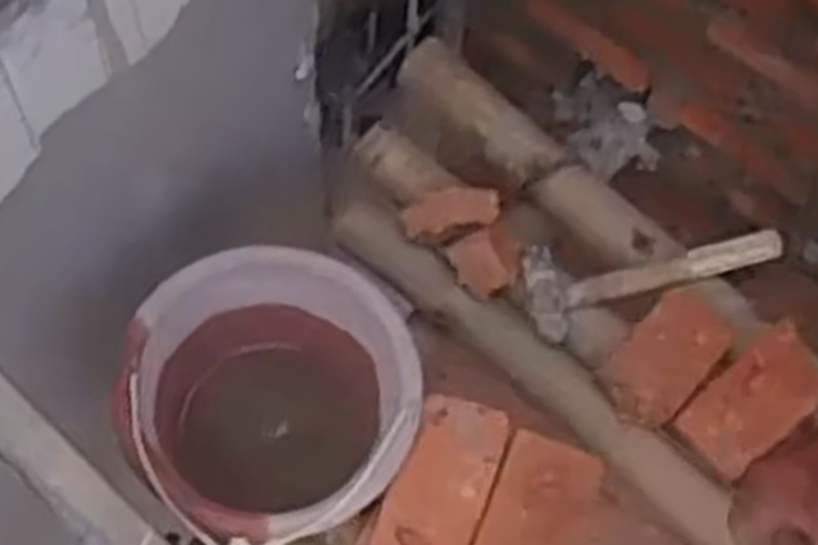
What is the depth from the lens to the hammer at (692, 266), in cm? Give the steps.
Edges: (521, 274), (782, 255)
True size parallel to the image plane ≈ 25.9 cm
Size in the image = √((782 − 521)² + (274 − 255)²) = 262 px
Focal length ≈ 1250 px
Distance from the camera = focal length × true size / size in the image = 1250 × 25.9 / 262 = 123.6 cm
